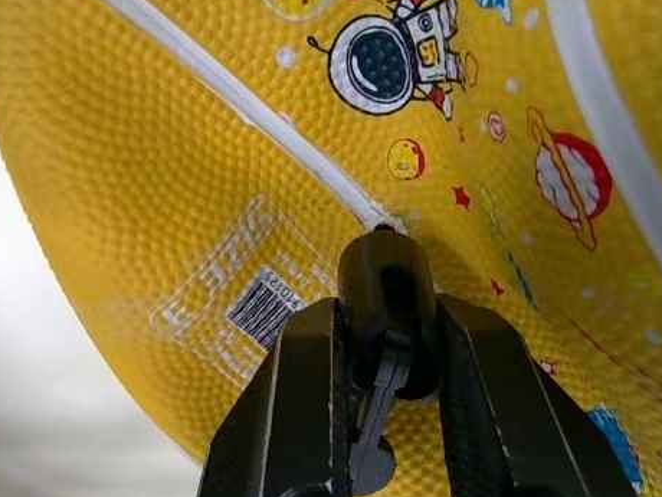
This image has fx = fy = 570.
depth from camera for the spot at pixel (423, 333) 8.7 cm
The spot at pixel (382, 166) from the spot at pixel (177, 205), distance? 3.7 cm
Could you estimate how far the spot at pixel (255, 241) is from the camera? 10.7 cm
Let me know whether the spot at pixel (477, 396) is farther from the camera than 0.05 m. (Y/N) Y
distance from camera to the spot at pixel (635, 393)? 7.6 cm
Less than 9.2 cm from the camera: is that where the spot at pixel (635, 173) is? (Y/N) Y
